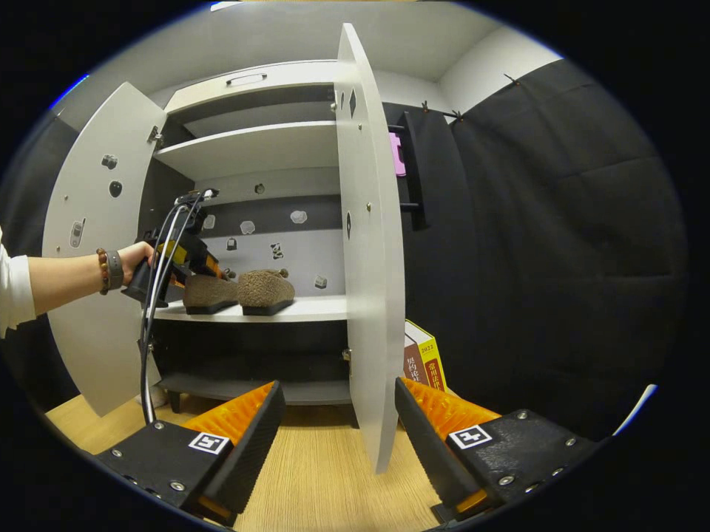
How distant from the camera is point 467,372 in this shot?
0.887 metres

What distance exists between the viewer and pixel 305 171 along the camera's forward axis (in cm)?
69.6

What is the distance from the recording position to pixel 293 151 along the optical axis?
0.565 metres

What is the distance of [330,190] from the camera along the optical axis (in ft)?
2.325

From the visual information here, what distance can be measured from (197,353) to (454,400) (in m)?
0.734

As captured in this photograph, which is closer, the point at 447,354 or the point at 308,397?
the point at 308,397

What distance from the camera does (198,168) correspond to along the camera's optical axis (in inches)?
20.98

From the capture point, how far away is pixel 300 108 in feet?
1.745

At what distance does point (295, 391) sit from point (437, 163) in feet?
3.605

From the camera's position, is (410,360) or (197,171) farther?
(197,171)

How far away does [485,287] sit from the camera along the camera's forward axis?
0.892 metres

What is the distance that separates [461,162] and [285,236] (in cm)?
90.4

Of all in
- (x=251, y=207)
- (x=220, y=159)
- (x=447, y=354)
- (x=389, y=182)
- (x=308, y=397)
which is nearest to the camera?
(x=389, y=182)

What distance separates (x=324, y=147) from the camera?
22.13 inches

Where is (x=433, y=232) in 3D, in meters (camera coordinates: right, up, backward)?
(0.317, 0.154, -0.910)

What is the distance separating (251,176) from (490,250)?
0.964 m

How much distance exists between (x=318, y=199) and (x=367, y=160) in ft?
1.794

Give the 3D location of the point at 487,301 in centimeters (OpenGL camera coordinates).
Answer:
(56.6, -16.6, -87.6)

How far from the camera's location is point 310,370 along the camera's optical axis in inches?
20.92

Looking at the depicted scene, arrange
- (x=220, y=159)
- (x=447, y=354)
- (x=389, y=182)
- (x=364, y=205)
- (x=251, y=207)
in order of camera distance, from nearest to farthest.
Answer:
1. (x=389, y=182)
2. (x=364, y=205)
3. (x=220, y=159)
4. (x=251, y=207)
5. (x=447, y=354)

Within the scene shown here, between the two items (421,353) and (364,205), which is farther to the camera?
(421,353)

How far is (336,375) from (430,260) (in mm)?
613

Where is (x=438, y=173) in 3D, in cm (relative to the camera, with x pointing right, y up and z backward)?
(37.8, 46.7, -93.2)
